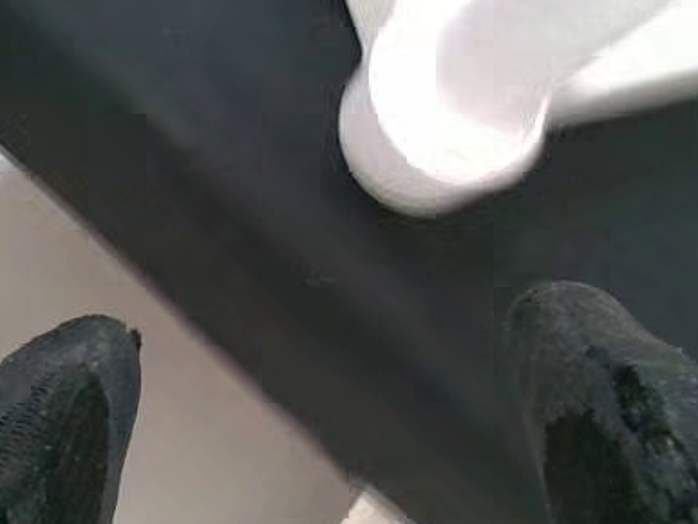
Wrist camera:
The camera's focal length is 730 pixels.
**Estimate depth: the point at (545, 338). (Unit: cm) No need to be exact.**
9 centimetres

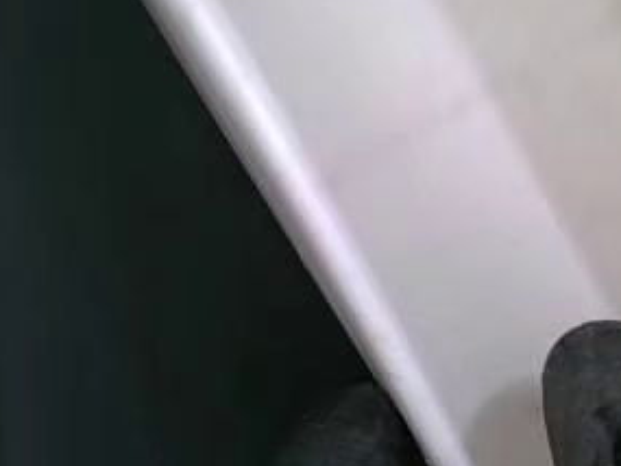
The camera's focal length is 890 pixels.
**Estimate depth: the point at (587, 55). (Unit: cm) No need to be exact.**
16 centimetres

